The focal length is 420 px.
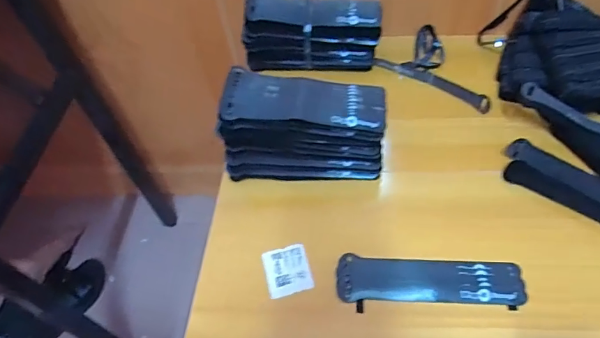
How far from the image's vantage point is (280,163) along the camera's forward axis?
1.814ft

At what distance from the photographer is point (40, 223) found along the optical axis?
3.372 feet

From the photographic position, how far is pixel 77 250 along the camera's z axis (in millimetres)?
1124

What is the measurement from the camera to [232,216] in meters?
0.524

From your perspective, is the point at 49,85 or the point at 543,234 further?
the point at 49,85

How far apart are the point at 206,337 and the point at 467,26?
621 millimetres

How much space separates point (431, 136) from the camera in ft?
1.919

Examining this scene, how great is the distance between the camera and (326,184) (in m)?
0.565

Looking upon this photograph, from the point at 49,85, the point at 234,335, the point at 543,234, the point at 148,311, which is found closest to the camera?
the point at 234,335

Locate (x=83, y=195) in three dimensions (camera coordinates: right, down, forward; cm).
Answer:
(-56.2, 7.0, 111.7)

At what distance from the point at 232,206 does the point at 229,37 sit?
369mm

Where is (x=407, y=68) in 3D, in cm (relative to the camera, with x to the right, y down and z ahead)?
(17.1, -15.8, 65.9)

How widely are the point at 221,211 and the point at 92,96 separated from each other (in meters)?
0.454

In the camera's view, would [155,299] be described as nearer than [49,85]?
No

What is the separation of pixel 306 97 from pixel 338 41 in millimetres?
168

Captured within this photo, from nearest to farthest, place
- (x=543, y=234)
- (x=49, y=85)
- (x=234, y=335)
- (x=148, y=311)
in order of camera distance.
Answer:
(x=234, y=335)
(x=543, y=234)
(x=49, y=85)
(x=148, y=311)

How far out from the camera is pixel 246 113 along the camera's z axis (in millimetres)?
505

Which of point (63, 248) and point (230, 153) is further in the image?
point (63, 248)

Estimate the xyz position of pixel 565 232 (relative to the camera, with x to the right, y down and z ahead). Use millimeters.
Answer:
(325, 78, 491)

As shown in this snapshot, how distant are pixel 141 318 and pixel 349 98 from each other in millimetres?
820

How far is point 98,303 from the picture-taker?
3.328 ft

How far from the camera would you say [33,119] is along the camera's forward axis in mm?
708

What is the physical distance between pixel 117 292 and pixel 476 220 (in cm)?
88.0
